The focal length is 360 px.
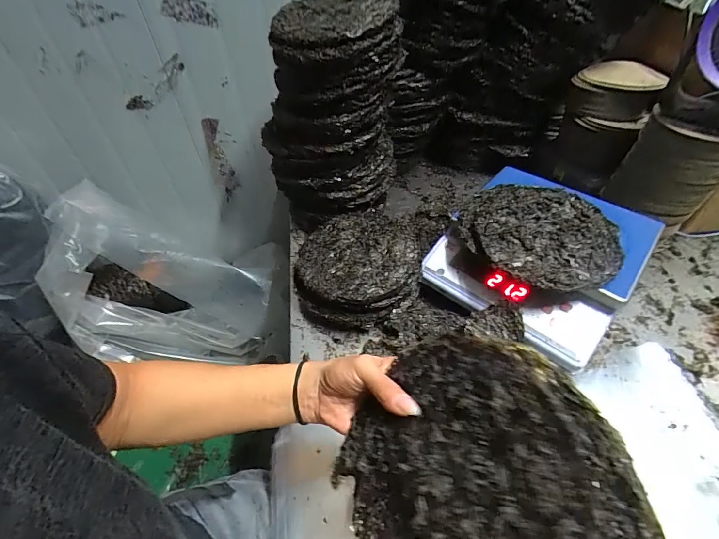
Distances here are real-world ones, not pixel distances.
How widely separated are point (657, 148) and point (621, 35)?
0.808ft

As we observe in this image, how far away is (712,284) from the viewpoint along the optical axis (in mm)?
640

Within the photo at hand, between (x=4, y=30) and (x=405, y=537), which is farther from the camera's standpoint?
(x=4, y=30)

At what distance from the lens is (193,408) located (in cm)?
36.9

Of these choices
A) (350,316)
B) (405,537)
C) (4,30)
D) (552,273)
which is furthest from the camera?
(4,30)

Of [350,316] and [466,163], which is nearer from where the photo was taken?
[350,316]

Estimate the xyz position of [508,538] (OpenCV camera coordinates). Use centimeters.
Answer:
(8.7, 15.7, 21.0)

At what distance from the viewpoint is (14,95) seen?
868 millimetres

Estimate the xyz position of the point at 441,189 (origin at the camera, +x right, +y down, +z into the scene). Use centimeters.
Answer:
(19.4, -19.1, 85.6)

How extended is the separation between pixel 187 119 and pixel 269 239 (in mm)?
397

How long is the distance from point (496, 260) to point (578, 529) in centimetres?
37.5

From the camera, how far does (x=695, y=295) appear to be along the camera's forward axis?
628mm

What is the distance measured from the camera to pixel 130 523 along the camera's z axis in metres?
0.233

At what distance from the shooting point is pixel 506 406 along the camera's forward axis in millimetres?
247

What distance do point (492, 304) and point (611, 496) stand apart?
36.2cm

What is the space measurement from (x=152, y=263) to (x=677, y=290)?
41.80 inches

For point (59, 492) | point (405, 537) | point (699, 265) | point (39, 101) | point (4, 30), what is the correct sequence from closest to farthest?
1. point (59, 492)
2. point (405, 537)
3. point (699, 265)
4. point (4, 30)
5. point (39, 101)

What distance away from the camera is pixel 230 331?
1036 mm

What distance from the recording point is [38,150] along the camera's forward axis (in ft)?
3.161

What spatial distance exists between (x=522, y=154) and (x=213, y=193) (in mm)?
864

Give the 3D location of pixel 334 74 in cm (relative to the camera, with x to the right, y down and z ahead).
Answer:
(-3.9, -30.2, 55.7)

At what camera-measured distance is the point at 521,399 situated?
0.242m

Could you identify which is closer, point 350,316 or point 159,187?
point 350,316
